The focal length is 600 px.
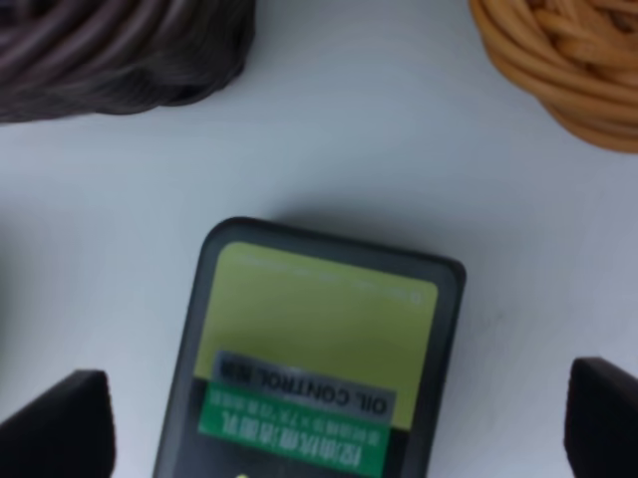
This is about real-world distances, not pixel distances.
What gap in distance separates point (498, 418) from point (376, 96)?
0.10 metres

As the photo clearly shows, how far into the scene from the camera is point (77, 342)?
0.19m

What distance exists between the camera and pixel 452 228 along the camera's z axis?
0.18 m

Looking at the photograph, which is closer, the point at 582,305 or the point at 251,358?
the point at 251,358

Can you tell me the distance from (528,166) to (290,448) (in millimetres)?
105

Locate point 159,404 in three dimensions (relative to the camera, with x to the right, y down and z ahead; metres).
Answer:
(-0.049, 0.050, 0.189)

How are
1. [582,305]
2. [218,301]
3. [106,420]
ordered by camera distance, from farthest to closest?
[582,305] → [218,301] → [106,420]

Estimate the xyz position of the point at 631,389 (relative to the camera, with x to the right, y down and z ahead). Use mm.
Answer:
(52, 24, 100)

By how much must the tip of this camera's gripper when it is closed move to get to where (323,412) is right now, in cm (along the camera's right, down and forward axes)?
(-0.3, 0.7, 1.5)

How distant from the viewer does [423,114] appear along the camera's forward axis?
18.3 cm

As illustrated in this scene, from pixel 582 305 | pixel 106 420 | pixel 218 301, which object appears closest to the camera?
pixel 106 420

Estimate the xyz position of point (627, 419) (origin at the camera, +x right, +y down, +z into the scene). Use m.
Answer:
(0.049, 0.028, 0.097)

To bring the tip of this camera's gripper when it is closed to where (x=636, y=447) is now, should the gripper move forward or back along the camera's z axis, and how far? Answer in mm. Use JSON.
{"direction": "back", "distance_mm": 25}

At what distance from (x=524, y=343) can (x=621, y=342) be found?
26 millimetres

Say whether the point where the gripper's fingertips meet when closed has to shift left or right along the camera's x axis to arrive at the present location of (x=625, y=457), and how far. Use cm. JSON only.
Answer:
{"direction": "right", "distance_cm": 4.5}

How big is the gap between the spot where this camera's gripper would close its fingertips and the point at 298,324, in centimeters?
2.4

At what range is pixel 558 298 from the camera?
173 mm

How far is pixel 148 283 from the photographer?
7.54 inches

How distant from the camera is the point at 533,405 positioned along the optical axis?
172 millimetres

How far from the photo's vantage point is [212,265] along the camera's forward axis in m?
0.14

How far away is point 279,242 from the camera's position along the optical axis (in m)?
0.14

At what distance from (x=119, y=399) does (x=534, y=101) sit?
156 mm

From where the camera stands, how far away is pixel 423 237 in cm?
18.0

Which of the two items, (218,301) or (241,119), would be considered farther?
(241,119)

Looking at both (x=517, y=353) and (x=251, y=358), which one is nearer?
(x=251, y=358)

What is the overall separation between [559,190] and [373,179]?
0.177 ft

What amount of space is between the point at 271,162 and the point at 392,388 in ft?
0.28
